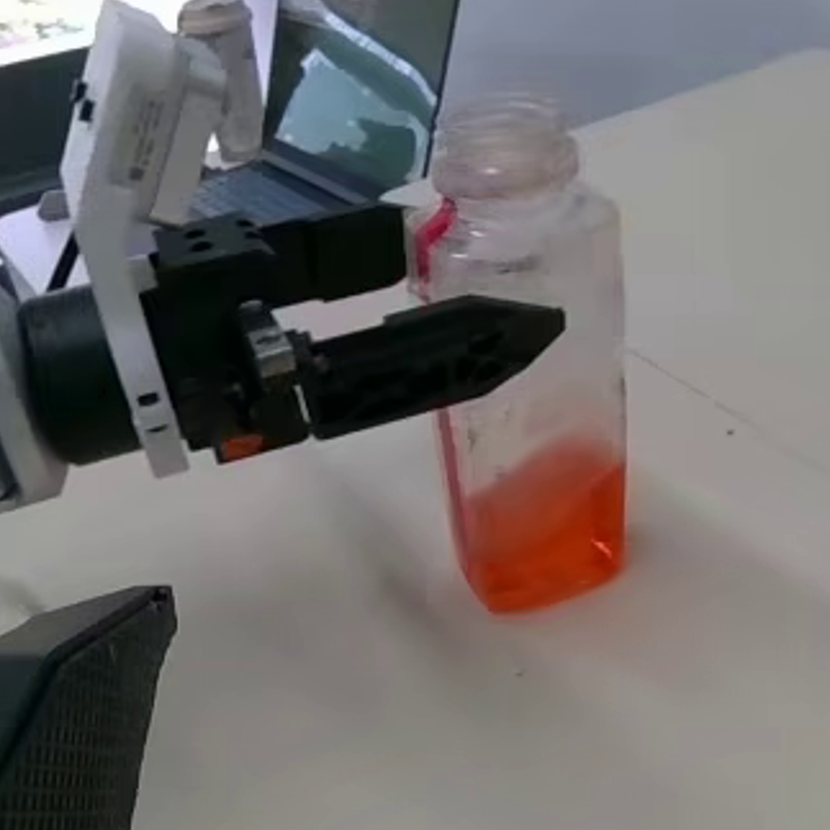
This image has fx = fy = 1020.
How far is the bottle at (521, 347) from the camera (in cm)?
32.5
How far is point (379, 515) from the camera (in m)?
0.396
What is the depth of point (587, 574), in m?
0.347
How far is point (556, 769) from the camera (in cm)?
29.1
